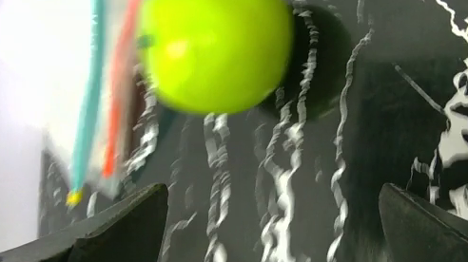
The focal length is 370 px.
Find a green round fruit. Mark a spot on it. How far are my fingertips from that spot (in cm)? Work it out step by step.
Where the fingertips would meet: pixel (272, 194), depth ≈ 14.9 cm
Green round fruit: pixel (214, 31), depth ≈ 16.6 cm
Ahead = object depth − fingertip depth = 16.6 − 14.9 = 1.7 cm
Right of the fingertips ≈ -2.6 cm
Down from the fingertips ≈ -7.0 cm
Straight-line distance = √(ahead² + right² + down²) = √(1.7² + (-2.6)² + (-7.0)²) = 7.7 cm
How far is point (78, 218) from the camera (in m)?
0.40
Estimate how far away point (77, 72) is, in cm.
36.3
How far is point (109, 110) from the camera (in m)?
0.33
